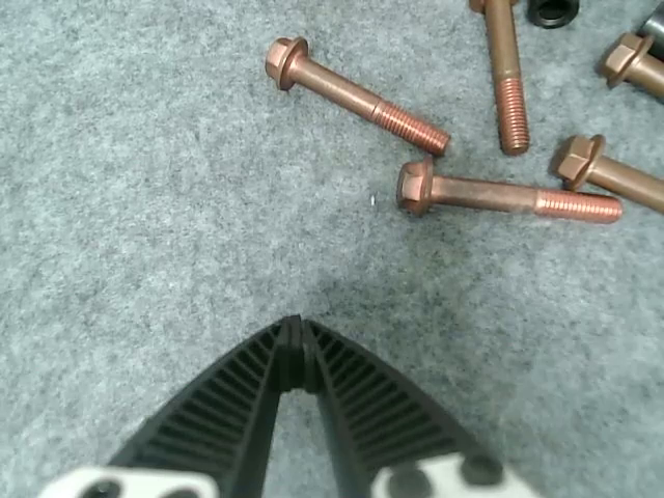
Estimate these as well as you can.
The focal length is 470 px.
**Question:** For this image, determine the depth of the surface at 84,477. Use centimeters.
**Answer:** Approximately 7.1 centimeters.

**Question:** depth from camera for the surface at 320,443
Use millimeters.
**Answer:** Approximately 148 millimeters.

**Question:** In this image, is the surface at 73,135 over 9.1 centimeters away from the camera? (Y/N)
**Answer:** Y.

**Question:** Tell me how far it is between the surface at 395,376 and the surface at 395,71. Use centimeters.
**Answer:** Approximately 13.1 centimeters.

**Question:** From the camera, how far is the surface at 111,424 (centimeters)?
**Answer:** Approximately 15.3 centimeters.

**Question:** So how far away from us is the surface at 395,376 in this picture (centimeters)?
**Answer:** Approximately 10.2 centimeters.

